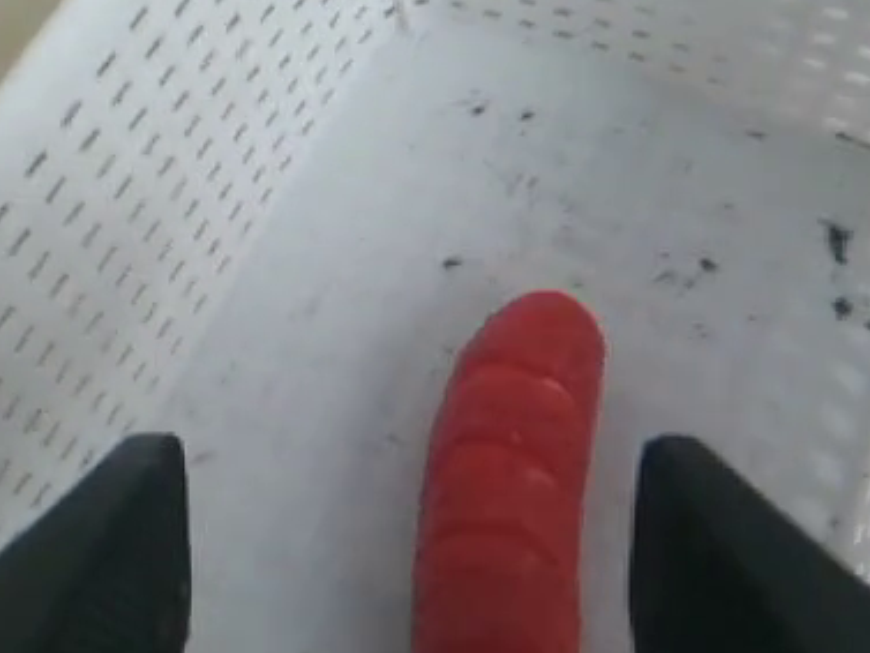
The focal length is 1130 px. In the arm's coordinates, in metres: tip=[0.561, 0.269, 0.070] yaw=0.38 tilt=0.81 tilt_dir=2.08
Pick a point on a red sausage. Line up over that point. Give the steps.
Red sausage: at (508, 501)
Spot straight below the gripper: (462, 596)
Error right in the picture ≈ 0.008 m
Error up in the picture ≈ 0.015 m
Picture right, in the arm's axes = (cos(yaw), sin(yaw)) = (cos(0.38), sin(0.38)) = (0.929, 0.371)
Picture up, in the arm's axes = (-sin(yaw), cos(yaw)) = (-0.371, 0.929)
Move = error right · picture right + error up · picture up = 0.008 · (0.929, 0.371) + 0.015 · (-0.371, 0.929) = (0.002, 0.017) m
Target = tip + move = (0.561, 0.269) + (0.002, 0.017) = (0.563, 0.286) m
Length of the move = √(0.002² + 0.017²) = 0.017 m
Lined up before moving (within 0.02 m)? 0.017 < 0.02, so yes
